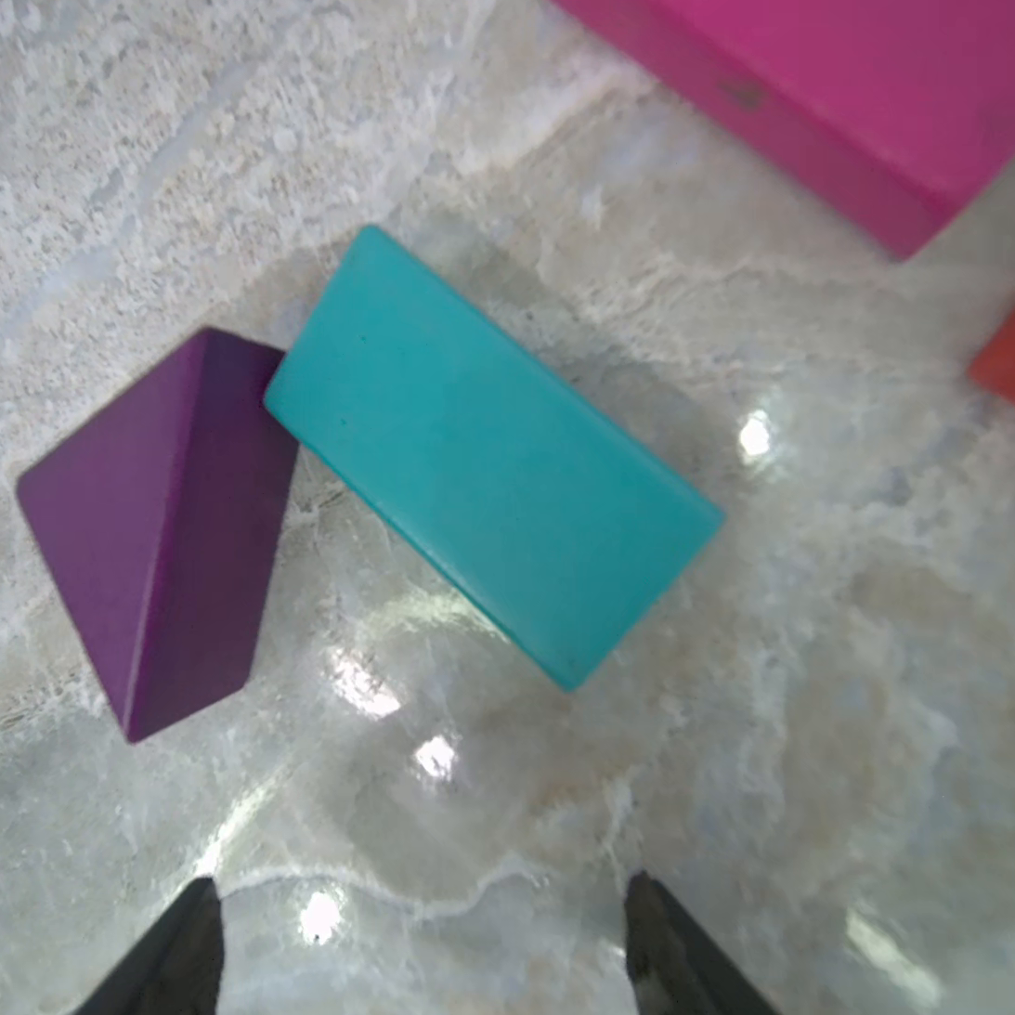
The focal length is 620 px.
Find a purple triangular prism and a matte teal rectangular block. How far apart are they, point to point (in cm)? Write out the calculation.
Purple triangular prism: pixel (158, 527), depth ≈ 8.6 cm
Matte teal rectangular block: pixel (492, 455), depth ≈ 8.2 cm
Difference in the image plane ≈ 4.6 cm
Depth difference = 8.6 − 8.2 = 0.4 cm
Total distance = √(difference in the image plane² + depth difference²) = √(4.6² + 0.4²) = 4.6 cm
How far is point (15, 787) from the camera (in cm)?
14.4
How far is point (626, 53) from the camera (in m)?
0.084
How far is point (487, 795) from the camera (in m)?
0.105
